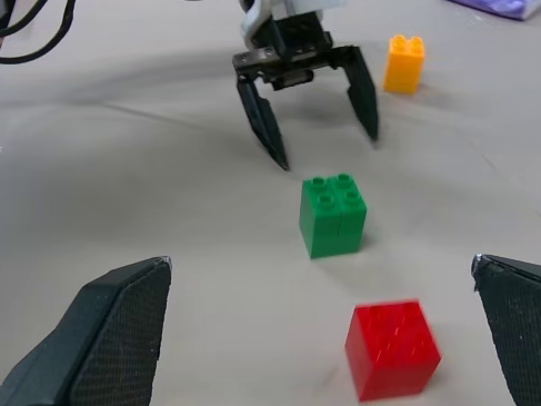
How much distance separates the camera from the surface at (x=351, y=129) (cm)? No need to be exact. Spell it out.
thirty-six centimetres

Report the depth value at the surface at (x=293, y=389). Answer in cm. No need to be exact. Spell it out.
twenty centimetres

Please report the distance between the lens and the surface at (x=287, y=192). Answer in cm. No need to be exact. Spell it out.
thirty centimetres

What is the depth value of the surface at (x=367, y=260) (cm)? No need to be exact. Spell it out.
twenty-six centimetres

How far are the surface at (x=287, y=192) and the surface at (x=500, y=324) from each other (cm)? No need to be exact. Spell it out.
twenty-two centimetres

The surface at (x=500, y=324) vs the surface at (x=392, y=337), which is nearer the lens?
the surface at (x=500, y=324)

